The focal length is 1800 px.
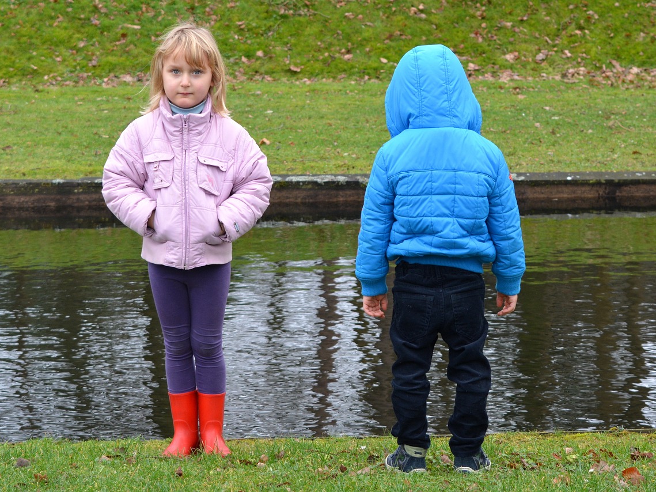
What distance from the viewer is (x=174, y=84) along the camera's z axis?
7732mm

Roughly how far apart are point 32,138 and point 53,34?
36.9 ft

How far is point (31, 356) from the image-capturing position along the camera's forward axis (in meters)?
11.8

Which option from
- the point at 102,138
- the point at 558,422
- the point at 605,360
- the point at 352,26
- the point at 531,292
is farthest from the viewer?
the point at 352,26

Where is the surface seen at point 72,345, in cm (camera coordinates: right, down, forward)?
(-175, 69, 1234)

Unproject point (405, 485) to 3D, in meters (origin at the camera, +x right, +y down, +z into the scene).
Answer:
(0.29, 0.90, 6.74)

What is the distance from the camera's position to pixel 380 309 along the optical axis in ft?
24.7

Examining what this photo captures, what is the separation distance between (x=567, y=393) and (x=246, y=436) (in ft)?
6.82

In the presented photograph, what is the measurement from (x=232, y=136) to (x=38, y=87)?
28.2m

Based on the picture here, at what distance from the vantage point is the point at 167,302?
7.86 meters

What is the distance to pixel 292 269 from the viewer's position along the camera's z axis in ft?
54.4

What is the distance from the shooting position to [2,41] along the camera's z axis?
3848cm

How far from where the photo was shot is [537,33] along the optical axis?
39921 mm

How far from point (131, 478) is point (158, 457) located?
0.82 meters

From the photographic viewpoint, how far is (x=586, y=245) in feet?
59.5

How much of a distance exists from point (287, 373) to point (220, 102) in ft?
11.2

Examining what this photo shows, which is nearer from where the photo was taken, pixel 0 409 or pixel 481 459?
pixel 481 459

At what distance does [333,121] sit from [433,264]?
75.2 feet

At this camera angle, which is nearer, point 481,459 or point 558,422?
point 481,459

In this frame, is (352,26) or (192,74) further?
(352,26)

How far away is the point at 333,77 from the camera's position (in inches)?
1457

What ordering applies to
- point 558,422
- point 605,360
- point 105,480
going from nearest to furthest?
point 105,480 → point 558,422 → point 605,360

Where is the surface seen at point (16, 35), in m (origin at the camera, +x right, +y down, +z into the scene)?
(-6.72, -4.55, 38.76)
